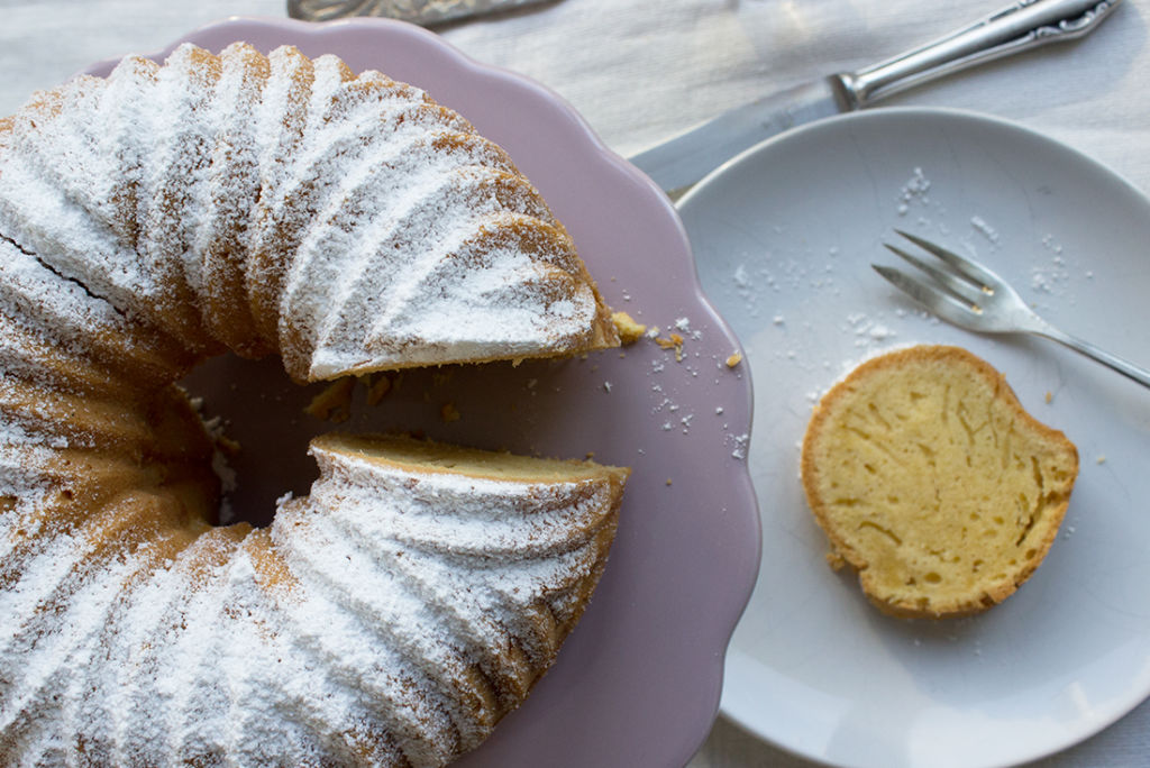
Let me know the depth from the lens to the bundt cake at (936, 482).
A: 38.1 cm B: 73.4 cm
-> A: 38.1 cm
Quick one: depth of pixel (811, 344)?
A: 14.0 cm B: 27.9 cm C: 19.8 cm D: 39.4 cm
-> D: 39.4 cm
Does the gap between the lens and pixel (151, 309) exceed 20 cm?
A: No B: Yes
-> B: Yes
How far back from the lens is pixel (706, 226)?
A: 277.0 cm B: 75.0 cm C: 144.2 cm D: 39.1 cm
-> D: 39.1 cm
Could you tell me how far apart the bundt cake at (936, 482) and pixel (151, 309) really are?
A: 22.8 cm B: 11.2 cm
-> A: 22.8 cm
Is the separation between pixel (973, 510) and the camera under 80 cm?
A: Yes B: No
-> A: Yes
